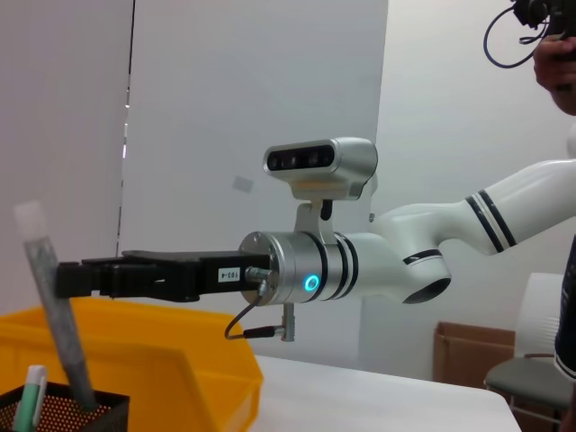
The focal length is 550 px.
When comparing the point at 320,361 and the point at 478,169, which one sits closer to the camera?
the point at 320,361

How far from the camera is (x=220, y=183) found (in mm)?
867

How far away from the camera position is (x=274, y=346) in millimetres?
854

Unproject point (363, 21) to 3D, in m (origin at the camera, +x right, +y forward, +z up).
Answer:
(0.121, 0.824, 0.295)

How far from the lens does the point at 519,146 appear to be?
8.400ft

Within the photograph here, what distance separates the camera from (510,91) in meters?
2.553

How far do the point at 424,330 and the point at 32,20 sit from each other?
233.4 cm

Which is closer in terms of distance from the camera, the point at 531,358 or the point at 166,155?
the point at 166,155

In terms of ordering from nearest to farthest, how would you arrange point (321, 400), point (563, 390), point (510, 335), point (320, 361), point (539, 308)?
point (321, 400), point (320, 361), point (563, 390), point (539, 308), point (510, 335)

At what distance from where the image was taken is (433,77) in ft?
8.564

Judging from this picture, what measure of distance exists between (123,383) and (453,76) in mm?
2478

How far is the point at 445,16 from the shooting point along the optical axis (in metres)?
2.584

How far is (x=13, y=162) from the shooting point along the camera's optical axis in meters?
0.646

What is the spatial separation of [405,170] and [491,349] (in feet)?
2.967

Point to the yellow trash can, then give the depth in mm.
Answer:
[162,364], 430 mm

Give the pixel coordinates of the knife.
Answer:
[55, 315]

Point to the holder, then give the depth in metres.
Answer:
(67, 417), 0.361 metres

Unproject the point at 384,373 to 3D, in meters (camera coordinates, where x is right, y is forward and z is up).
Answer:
(0.500, 2.684, -0.754)

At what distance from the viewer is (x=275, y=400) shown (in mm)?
653

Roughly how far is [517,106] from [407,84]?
0.508m
